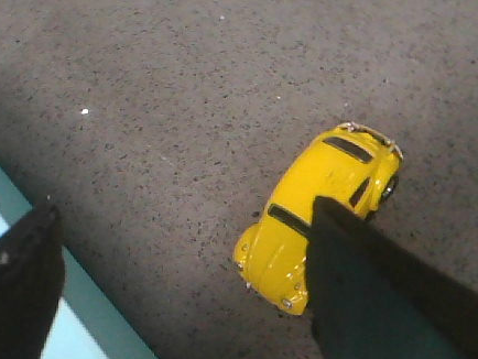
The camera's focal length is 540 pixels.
Question: Estimate the distance between the camera and the yellow beetle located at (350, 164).
[A] 134 millimeters [B] 565 millimeters [C] 275 millimeters [D] 1158 millimeters
Answer: [C] 275 millimeters

Question: In which lateral direction, left or right, does the yellow beetle sit relative to the gripper?
[A] left [B] right
Answer: [B] right

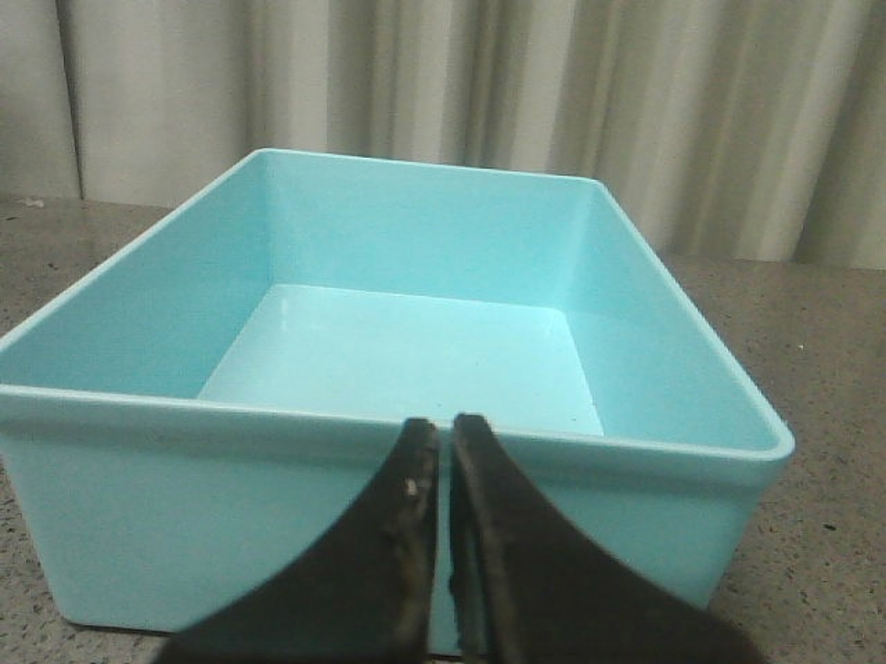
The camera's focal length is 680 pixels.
Question: Estimate the distance between the camera and the blue box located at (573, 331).
[A] 470 millimeters [B] 770 millimeters
Answer: [A] 470 millimeters

Question: In which lateral direction, left or right, does the blue box sit relative to the gripper?
[A] left [B] right
Answer: [B] right

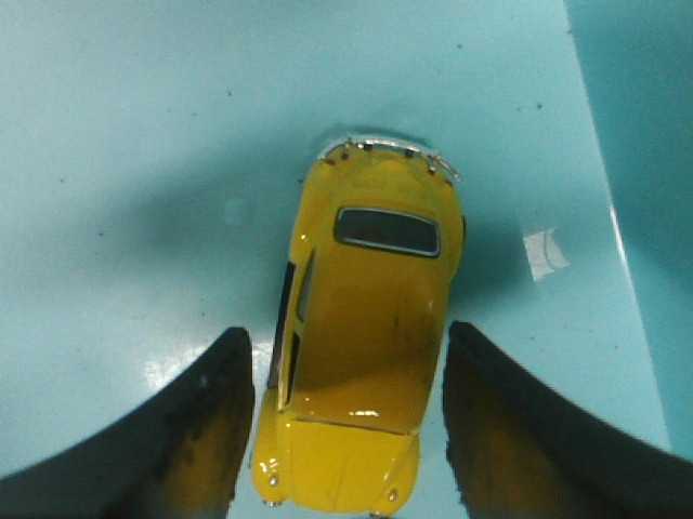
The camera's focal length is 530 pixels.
Question: Estimate the distance between the camera and the yellow beetle.
[A] 78 millimeters [B] 214 millimeters [C] 129 millimeters
Answer: [C] 129 millimeters

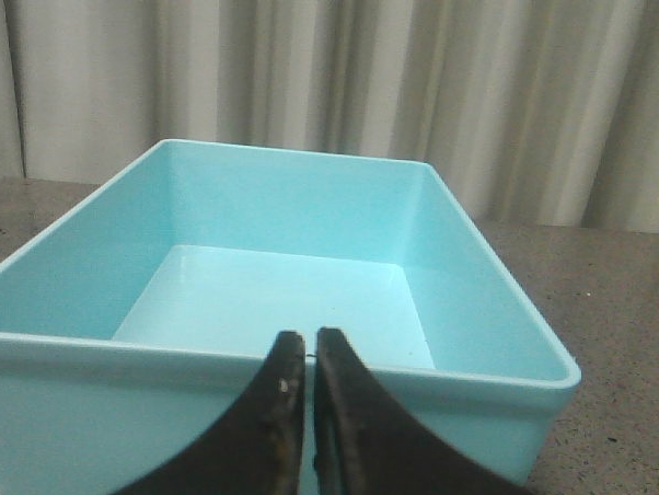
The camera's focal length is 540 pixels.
Question: Estimate the distance between the camera and the blue box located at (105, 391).
[A] 203 millimeters [B] 126 millimeters
Answer: [A] 203 millimeters

